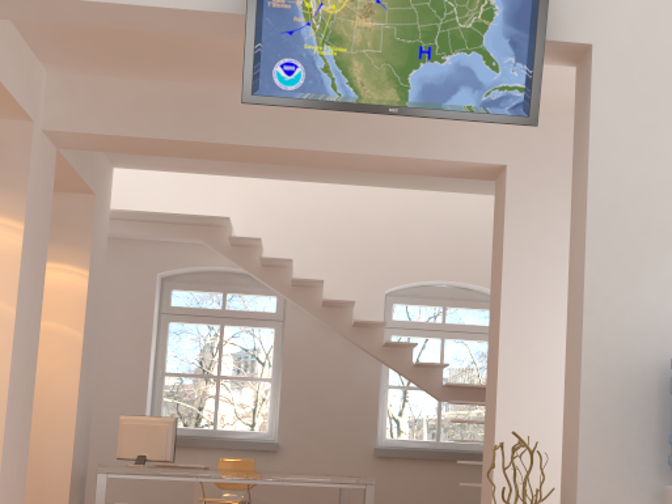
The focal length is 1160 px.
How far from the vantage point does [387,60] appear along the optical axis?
543 cm

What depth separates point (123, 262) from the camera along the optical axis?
1182 cm

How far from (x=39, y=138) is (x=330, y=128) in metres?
1.93

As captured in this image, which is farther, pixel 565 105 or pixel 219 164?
pixel 219 164

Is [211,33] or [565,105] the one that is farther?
[565,105]

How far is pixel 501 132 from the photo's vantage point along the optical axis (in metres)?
8.05

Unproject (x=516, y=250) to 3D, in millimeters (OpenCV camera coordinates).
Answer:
(1242, -10, 7919)

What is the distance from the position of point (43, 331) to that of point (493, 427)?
402 centimetres

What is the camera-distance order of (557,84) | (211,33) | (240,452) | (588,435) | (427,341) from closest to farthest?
(588,435) → (211,33) → (557,84) → (240,452) → (427,341)

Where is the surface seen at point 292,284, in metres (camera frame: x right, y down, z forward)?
(-0.40, 0.31, 11.00)

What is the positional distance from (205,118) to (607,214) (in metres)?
3.42

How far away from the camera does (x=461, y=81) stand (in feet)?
17.9

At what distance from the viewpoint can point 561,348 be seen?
25.6 feet

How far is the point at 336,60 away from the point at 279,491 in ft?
22.6

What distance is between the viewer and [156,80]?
805 centimetres

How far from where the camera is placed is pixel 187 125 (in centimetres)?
800

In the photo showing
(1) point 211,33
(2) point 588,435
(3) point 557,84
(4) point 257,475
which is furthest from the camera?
(4) point 257,475

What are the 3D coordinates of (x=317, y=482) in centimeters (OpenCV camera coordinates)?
(-17, 210, 1053)

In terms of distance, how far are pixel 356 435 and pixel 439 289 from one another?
1.79 metres

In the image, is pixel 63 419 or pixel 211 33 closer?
pixel 211 33

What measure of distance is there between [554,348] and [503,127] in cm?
158

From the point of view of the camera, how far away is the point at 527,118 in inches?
215

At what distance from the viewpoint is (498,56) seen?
5431 millimetres
